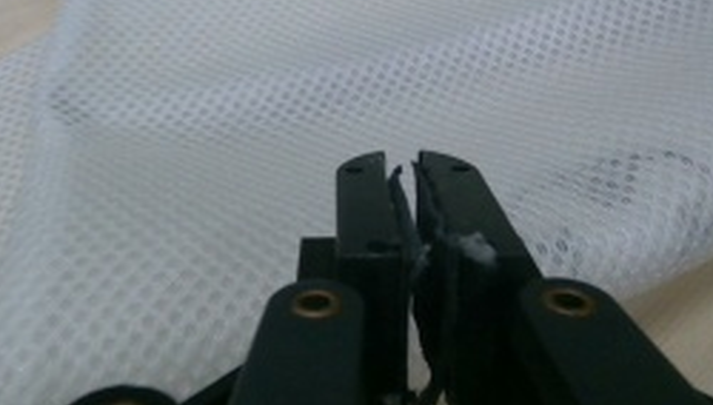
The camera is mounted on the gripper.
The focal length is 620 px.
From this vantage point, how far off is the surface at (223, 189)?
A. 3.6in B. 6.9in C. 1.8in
B
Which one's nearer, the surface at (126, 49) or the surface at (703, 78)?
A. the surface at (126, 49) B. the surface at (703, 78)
B
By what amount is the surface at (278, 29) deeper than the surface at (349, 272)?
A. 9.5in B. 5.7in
B
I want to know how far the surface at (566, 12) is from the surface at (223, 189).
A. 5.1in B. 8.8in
A
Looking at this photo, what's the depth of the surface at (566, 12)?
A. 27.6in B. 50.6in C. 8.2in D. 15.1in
C
